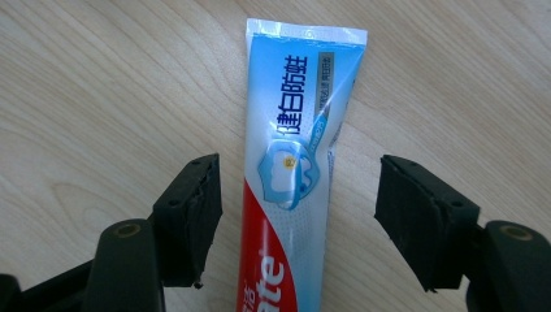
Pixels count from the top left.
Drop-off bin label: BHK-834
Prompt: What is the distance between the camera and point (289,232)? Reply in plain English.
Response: I'd estimate 118 millimetres.

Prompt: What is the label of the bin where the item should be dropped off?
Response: The drop-off bin is labelled BHK-834.

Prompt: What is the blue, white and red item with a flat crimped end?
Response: A tube of toothpaste.

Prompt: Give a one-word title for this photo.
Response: Toothpaste

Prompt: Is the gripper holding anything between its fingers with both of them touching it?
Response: No, neither finger is touching anything.

